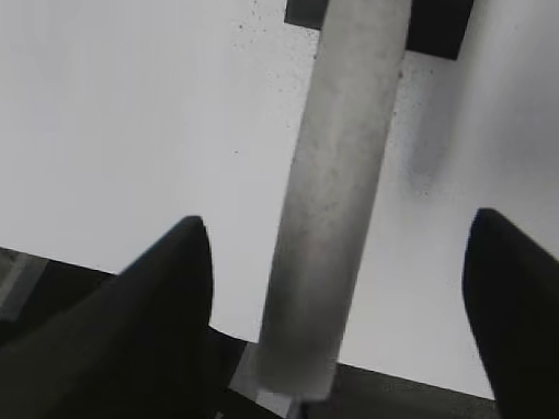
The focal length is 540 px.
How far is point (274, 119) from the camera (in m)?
0.26
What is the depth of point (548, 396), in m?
0.08
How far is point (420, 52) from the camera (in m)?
0.24
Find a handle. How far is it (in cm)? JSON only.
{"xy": [343, 121], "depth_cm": 10.3}
